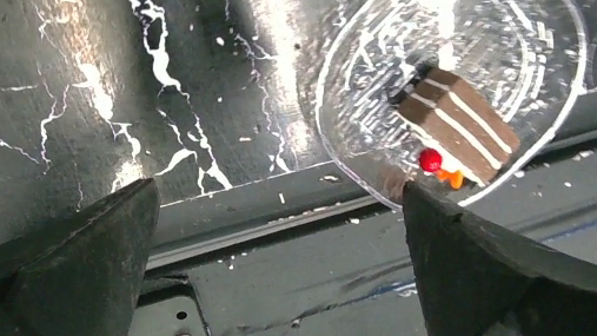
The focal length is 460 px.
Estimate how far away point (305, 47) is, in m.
0.236
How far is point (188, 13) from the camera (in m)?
0.218
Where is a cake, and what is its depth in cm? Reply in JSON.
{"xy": [455, 122], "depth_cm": 23.8}
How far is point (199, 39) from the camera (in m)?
0.223
